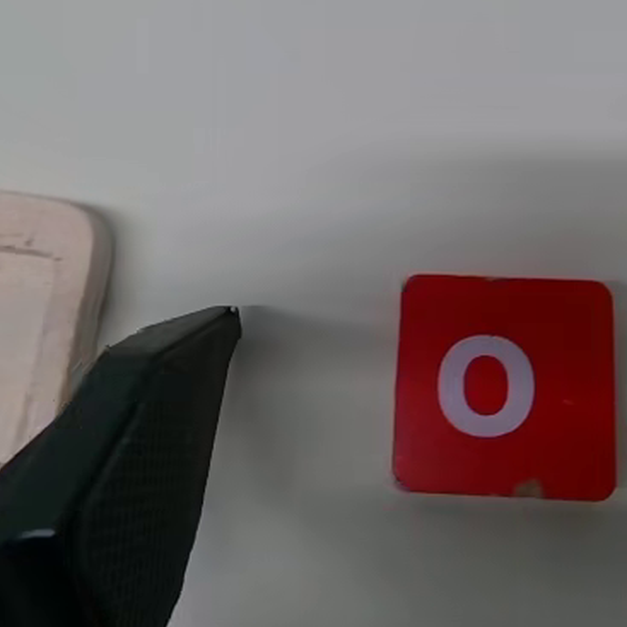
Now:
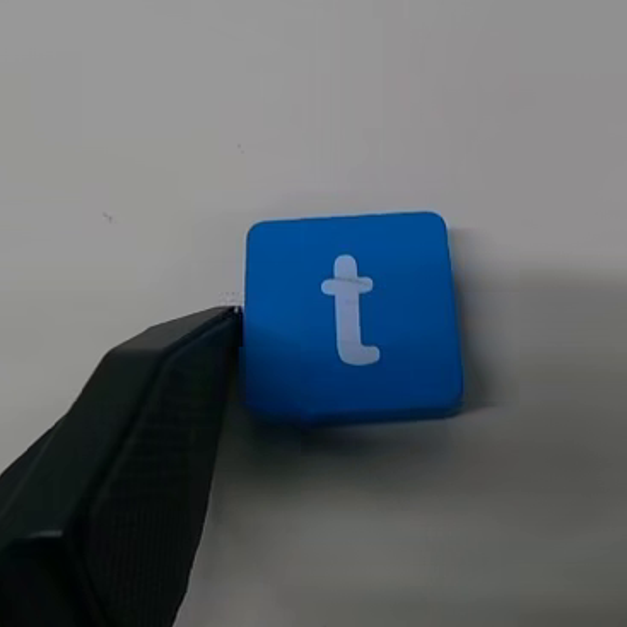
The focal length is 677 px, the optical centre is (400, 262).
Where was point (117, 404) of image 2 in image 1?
on the gripper
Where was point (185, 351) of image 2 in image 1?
on the gripper
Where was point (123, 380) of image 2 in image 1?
on the gripper
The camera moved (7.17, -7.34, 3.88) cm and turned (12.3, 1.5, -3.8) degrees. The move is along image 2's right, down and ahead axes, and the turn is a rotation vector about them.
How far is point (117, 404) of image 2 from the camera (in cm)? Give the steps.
Same point in image 1: it moves with the camera, so can't triangulate
Depth ≈ 6.7 cm
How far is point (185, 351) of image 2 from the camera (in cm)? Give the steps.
Same point in image 1: it moves with the camera, so can't triangulate
Depth ≈ 7.8 cm
